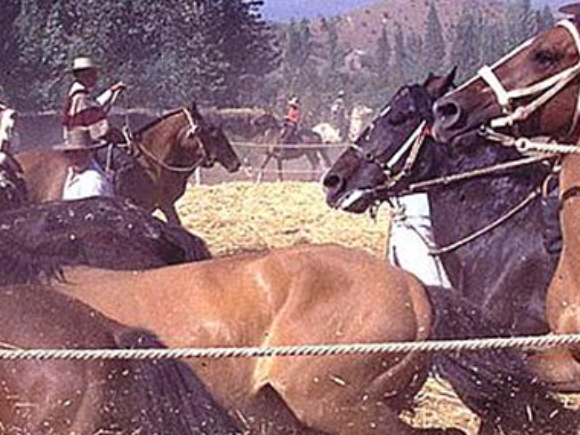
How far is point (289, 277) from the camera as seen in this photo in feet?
17.1

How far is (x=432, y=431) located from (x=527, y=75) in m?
1.52

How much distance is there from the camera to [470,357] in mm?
5427

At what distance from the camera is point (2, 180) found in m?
9.93

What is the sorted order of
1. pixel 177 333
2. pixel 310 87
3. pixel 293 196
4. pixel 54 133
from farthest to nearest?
pixel 310 87 → pixel 54 133 → pixel 293 196 → pixel 177 333

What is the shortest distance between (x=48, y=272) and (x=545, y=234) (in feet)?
8.99

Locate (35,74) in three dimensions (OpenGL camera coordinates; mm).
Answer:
(-5991, 3393, -30928)

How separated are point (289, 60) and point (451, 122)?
58.5 meters

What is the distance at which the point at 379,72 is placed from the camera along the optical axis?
181 ft

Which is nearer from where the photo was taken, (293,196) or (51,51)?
(293,196)

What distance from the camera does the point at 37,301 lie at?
430 cm

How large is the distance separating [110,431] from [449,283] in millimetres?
3854

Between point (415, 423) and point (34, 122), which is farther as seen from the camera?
point (34, 122)

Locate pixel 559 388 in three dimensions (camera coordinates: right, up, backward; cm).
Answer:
(115, -73, -545)

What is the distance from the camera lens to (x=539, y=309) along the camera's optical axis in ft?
23.1

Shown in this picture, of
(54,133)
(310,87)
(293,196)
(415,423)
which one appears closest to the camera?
(415,423)

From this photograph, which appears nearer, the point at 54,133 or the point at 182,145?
the point at 182,145

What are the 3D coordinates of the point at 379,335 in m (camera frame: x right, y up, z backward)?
(0.36, -0.47, -5.14)

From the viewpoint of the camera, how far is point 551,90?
5268mm

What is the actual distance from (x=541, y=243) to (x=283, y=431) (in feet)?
8.68

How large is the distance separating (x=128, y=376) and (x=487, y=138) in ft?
6.73

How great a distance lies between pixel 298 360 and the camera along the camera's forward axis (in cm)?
506

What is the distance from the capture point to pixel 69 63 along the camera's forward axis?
30265 millimetres
